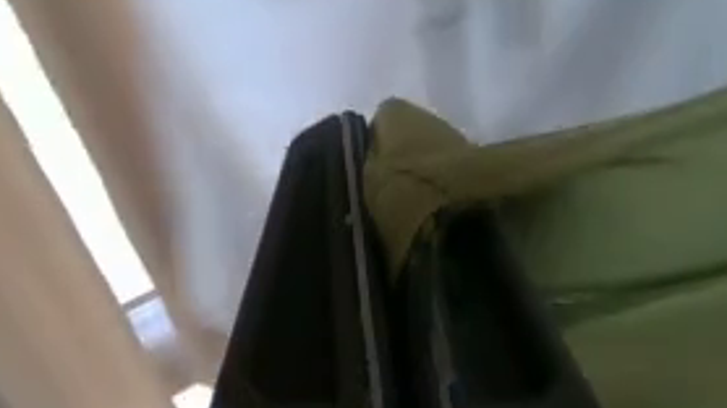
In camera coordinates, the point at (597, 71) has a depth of 0.426 m.
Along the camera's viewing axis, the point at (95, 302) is 0.946 m out.
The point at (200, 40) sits 0.609 m from the camera.
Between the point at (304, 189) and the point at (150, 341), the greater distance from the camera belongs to the point at (150, 341).
